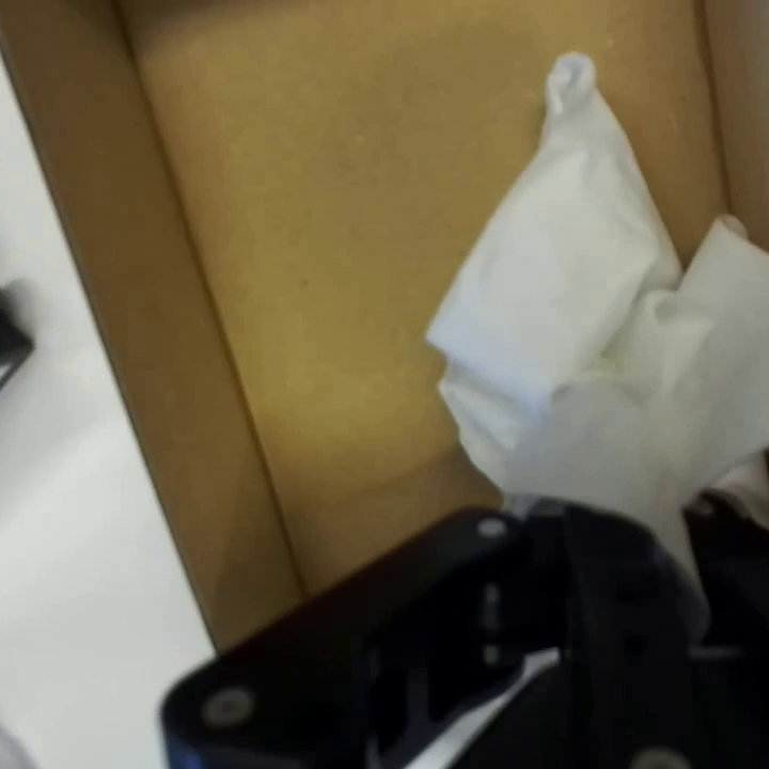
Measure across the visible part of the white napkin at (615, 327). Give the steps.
Real size ≈ 6.8 cm
Edges: (479, 467), (722, 219)
Size in pixels = √((722 − 479)² + (467 − 219)²) = 347 px
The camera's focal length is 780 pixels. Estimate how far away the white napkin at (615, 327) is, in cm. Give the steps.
Distance = focal length × real size / size in pixels = 780 × 6.8 / 347 = 15.3 cm
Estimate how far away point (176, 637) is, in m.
0.20
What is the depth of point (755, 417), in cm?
13.7
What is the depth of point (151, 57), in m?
0.17
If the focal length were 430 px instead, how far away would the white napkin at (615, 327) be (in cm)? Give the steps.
Distance = focal length × real size / size in pixels = 430 × 6.8 / 347 = 8.4 cm
